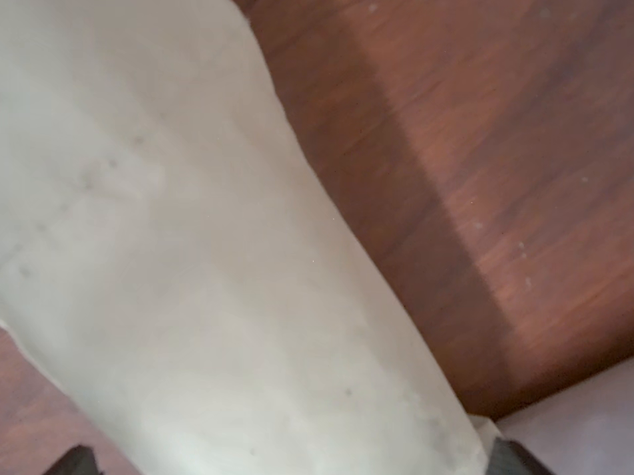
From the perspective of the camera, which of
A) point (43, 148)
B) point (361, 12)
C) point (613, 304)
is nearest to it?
point (43, 148)

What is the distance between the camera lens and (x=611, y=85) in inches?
4.26

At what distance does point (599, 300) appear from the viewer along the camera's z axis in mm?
139

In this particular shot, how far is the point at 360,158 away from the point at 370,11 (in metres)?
0.031

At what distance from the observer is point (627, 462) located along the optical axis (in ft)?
0.408

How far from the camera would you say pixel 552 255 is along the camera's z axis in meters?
0.130

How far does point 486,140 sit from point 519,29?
0.080 feet

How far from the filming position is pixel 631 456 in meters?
0.124

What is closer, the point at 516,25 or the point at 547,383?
the point at 516,25

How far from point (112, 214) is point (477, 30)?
84mm

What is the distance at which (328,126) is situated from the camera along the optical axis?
105 millimetres

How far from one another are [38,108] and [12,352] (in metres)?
0.102

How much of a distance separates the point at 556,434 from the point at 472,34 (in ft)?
0.345

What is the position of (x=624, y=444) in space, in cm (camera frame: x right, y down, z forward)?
(8.1, 5.1, 12.6)

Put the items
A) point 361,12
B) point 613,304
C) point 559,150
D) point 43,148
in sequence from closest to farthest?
point 43,148
point 361,12
point 559,150
point 613,304

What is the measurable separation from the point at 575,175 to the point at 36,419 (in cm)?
17.5

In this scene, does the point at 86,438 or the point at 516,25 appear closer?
the point at 516,25

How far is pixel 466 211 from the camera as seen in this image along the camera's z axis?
0.394 feet

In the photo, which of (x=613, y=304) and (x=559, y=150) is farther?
(x=613, y=304)

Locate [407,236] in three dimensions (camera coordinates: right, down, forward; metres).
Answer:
(0.024, -0.001, 0.122)

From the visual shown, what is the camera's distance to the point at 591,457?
0.128 m

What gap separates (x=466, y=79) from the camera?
10.3 centimetres

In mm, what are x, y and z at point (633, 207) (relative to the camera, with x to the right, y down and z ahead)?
(85, -8, 125)
